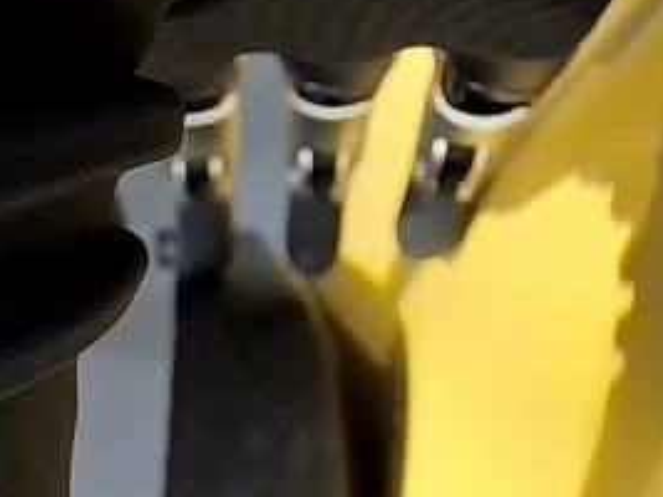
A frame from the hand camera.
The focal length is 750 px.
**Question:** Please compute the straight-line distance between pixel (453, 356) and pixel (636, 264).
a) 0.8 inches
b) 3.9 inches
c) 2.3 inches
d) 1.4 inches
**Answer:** c

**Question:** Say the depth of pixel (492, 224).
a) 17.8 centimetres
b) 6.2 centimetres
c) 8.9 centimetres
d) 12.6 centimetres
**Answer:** a

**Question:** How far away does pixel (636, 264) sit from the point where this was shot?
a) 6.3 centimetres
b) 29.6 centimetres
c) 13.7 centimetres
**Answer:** c

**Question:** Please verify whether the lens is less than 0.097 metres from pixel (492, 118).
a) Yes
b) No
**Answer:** b

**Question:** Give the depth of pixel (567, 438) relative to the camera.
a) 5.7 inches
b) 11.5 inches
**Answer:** a

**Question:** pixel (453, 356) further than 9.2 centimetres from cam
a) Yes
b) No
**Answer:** a

